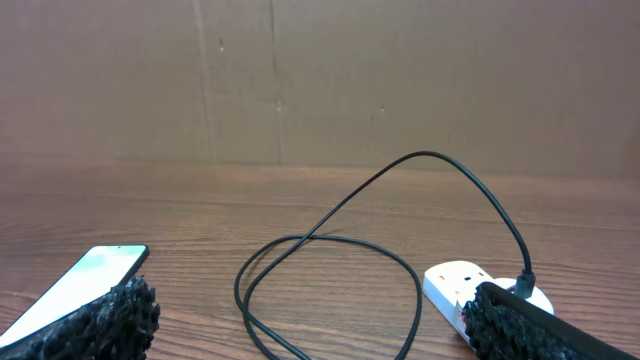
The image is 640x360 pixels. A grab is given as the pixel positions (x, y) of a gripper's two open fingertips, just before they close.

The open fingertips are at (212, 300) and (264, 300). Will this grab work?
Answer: Yes

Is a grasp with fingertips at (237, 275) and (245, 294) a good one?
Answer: No

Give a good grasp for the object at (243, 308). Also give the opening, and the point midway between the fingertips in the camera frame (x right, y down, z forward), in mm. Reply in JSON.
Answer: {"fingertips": [[232, 278], [257, 277]], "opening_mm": 28, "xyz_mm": [-79, 109, 357]}

